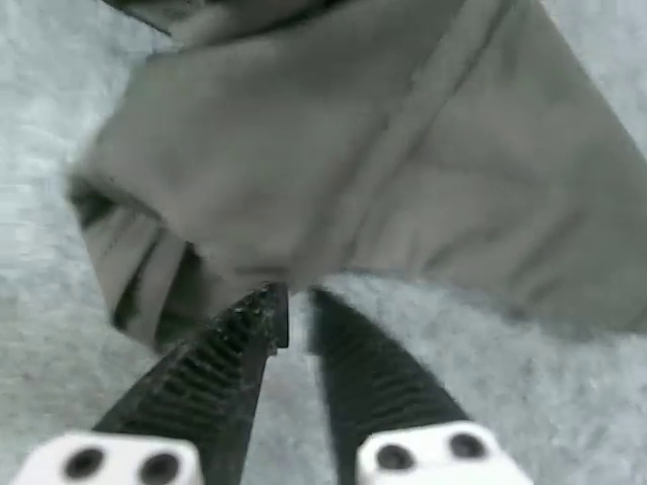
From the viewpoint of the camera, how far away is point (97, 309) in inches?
6.29

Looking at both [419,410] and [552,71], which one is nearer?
[419,410]

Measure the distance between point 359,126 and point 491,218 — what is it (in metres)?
0.057

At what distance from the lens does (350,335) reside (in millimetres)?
112

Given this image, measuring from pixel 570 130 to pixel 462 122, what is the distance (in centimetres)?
3.9

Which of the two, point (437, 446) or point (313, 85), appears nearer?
point (437, 446)

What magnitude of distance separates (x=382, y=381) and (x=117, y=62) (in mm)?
127

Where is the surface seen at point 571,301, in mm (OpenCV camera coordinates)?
(93, 24, 170)

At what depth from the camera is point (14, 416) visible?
0.163 meters

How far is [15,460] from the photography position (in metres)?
0.166

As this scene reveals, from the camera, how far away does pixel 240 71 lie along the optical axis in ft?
0.463

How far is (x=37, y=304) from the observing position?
15.8 centimetres

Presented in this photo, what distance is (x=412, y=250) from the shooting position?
16.2 cm

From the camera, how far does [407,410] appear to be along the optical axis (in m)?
0.086

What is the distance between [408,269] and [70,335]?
4.75 inches

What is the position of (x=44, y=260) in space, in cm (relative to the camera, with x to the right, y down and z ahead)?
(-9.2, 0.8, 15.6)

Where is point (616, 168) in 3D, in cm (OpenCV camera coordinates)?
(10.7, -2.4, 16.5)

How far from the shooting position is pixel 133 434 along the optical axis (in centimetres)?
8.0

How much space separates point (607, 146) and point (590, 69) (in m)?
0.033

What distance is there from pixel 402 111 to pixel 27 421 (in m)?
0.172

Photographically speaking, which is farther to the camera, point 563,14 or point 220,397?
point 563,14
